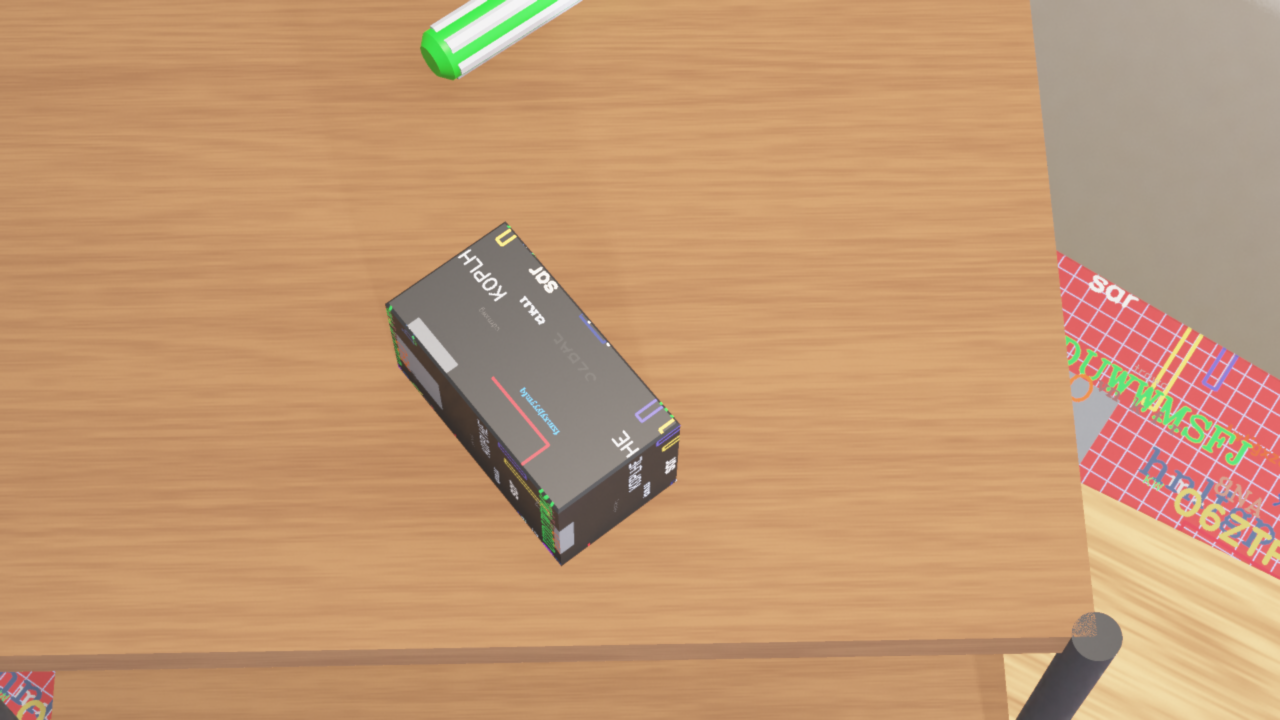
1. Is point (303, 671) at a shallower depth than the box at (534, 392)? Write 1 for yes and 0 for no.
0
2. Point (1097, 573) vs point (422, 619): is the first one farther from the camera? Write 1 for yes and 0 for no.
1
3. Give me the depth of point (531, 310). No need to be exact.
612 millimeters
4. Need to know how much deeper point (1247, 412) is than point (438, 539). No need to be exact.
344 millimeters
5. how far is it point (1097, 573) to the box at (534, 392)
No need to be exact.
412 millimeters
